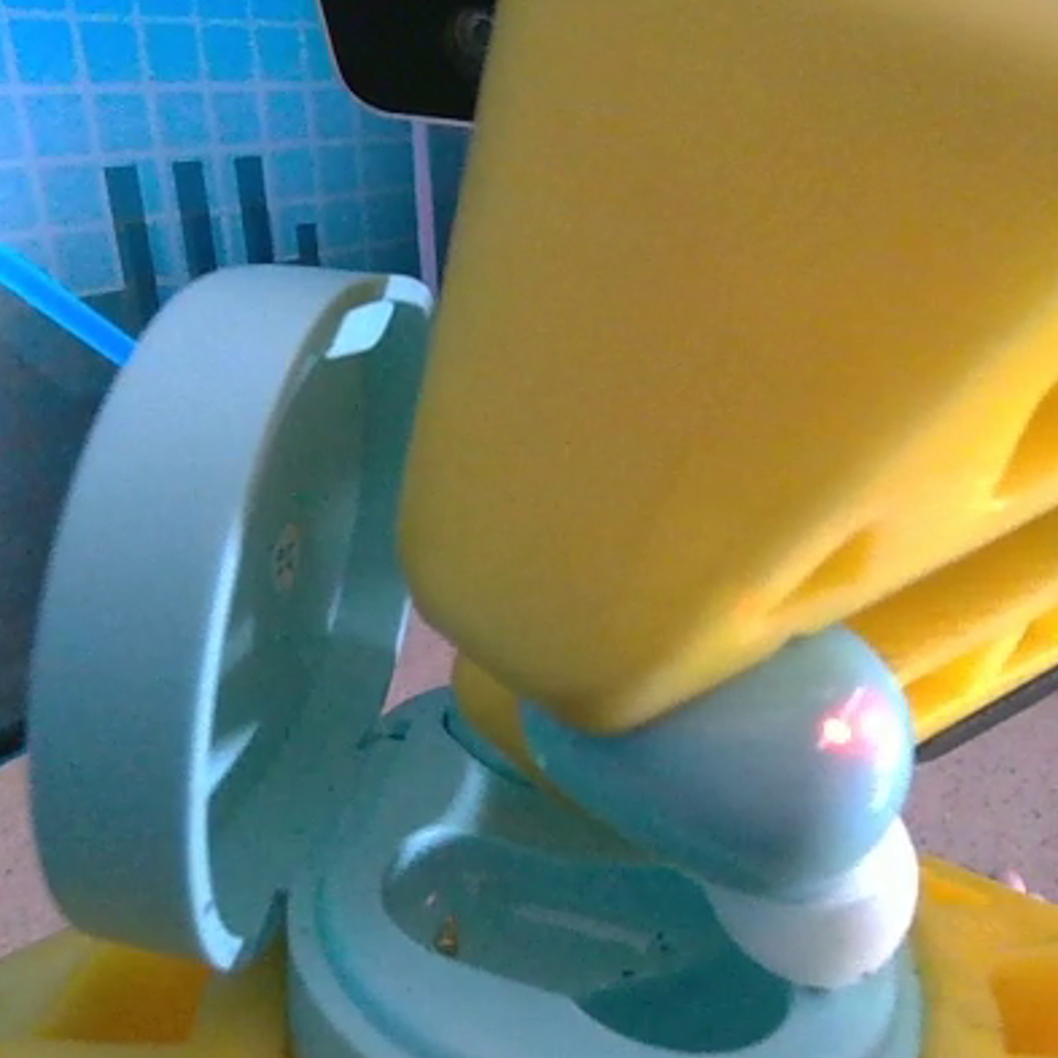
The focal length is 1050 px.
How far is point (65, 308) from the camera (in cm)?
56.8
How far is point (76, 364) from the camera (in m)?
0.579
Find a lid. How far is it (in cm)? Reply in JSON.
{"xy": [224, 596], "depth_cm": 4.5}
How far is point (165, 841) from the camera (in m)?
0.048
